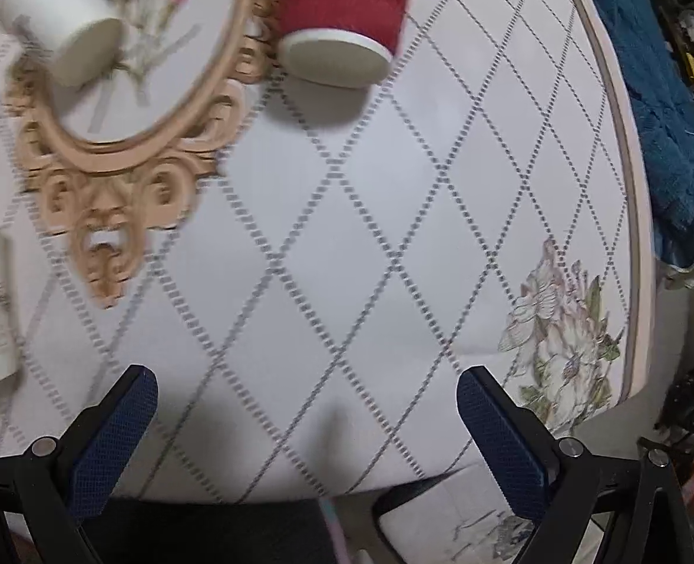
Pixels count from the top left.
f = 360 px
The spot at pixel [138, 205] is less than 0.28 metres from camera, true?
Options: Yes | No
Yes
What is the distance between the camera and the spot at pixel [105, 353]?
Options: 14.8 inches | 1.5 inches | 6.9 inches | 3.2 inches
6.9 inches
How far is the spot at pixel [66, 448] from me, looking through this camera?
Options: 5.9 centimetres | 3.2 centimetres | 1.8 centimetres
5.9 centimetres
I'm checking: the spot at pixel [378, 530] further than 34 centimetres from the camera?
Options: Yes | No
Yes
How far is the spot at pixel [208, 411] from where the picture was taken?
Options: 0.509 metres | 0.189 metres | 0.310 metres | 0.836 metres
0.189 metres
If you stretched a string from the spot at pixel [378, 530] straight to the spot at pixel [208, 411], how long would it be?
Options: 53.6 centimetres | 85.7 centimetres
53.6 centimetres
